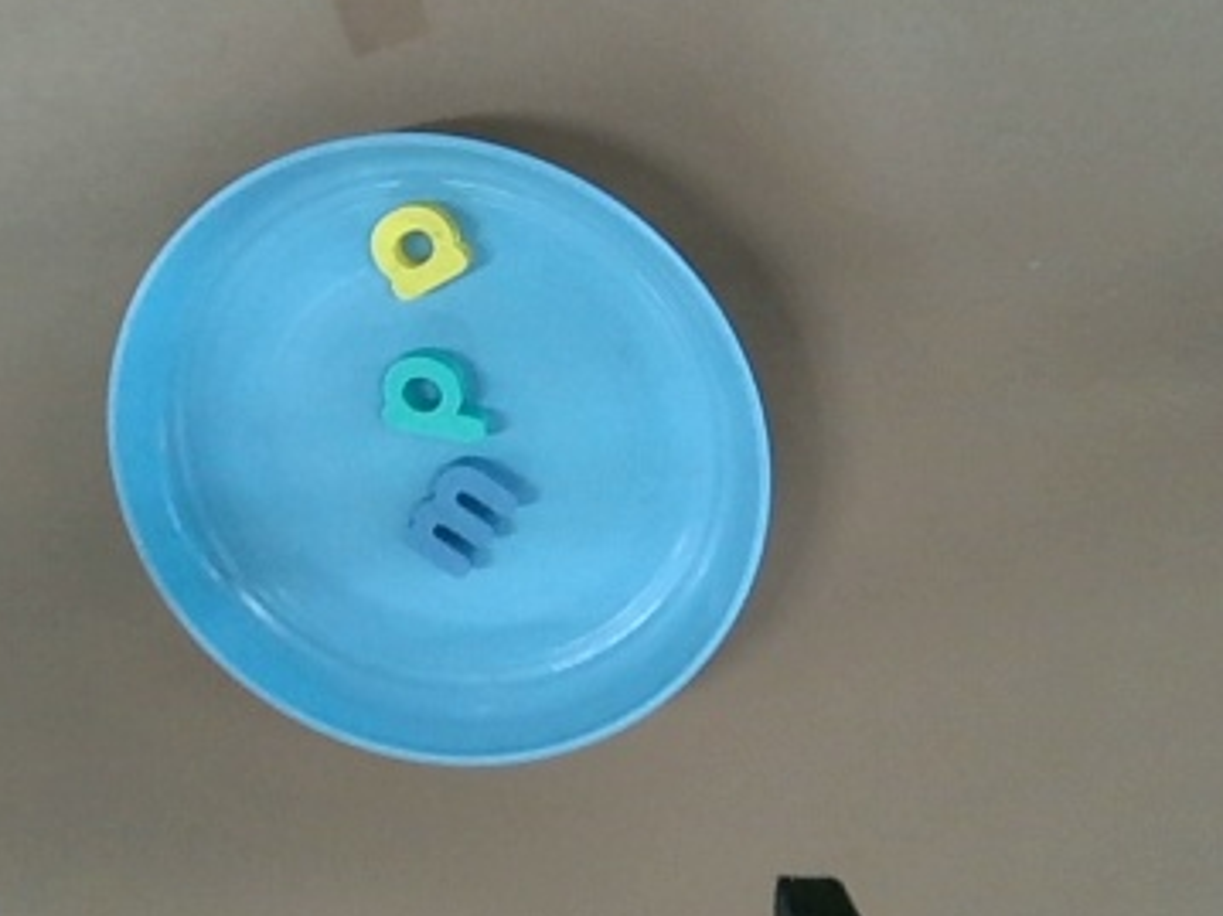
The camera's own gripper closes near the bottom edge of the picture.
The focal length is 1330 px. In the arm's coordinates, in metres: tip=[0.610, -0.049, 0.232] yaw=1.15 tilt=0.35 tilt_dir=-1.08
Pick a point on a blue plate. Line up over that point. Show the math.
Blue plate: pixel (264, 430)
Going straight down, the gripper lands at: (612, 339)
Gap right in the image ≈ -0.106 m
Gap up in the image ≈ -0.034 m
Image right, in the arm's axes = (cos(yaw), sin(yaw)) = (cos(1.15), sin(1.15)) = (0.408, 0.913)
Image up, in the arm's axes = (-sin(yaw), cos(yaw)) = (-0.913, 0.408)
Move = gap right × image right + gap up × image up = -0.106 × (0.408, 0.913) + (-0.034) × (-0.913, 0.408) = (-0.012, -0.111) m
Goal = tip + move = (0.610, -0.049) + (-0.012, -0.111) = (0.598, -0.160) m
Distance to move = √((-0.012)² + (-0.111)²) = 0.112 m
Lined up already (within 0.02 m)? 0.112 ≥ 0.02, so no
